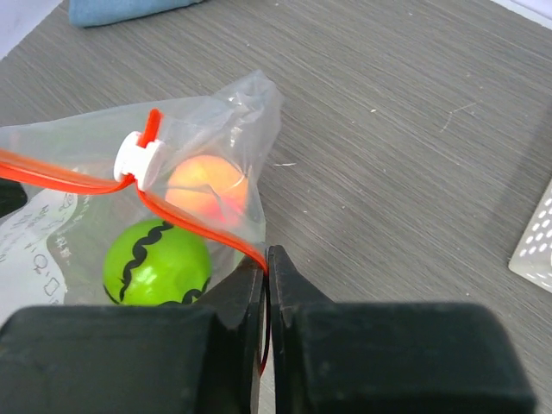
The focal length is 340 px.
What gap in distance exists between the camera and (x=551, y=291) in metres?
0.323

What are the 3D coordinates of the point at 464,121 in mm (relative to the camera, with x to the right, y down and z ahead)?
(221, -103, 384)

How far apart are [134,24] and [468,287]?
53.3cm

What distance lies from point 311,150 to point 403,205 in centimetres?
11.9

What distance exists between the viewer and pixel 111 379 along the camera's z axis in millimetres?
30

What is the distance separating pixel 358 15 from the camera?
0.434 m

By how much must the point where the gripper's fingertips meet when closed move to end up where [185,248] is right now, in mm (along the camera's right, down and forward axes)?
(-62, 11, 104)

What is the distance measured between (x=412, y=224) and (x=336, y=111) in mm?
158

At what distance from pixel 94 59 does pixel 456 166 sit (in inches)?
19.07

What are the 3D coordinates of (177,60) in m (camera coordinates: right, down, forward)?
(-0.125, -0.199, 0.447)

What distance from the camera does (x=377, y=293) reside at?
0.349m

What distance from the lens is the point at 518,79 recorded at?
0.389 m

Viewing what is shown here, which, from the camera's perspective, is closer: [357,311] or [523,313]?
[357,311]

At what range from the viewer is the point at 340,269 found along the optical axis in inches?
14.15

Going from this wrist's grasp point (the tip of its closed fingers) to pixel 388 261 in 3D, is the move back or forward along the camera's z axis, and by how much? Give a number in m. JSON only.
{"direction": "forward", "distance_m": 0.206}

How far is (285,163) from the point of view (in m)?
0.395

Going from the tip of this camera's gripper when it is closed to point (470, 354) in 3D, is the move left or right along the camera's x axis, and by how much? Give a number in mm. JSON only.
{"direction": "right", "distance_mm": 21}

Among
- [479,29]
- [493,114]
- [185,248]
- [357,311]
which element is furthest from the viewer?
[479,29]

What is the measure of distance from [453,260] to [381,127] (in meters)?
0.167

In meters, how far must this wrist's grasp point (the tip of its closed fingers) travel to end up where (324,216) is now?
0.234

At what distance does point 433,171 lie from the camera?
0.374 metres

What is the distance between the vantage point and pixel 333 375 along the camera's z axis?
3.4 centimetres

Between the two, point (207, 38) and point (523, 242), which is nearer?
point (523, 242)

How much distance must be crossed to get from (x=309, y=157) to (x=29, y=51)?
1.416 feet

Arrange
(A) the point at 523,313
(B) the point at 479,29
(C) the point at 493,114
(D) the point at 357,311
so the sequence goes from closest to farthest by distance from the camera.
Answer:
(D) the point at 357,311, (A) the point at 523,313, (C) the point at 493,114, (B) the point at 479,29

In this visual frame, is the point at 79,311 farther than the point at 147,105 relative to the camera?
No

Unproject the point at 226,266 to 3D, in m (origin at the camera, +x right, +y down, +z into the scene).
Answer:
(-0.049, 0.060, 0.368)
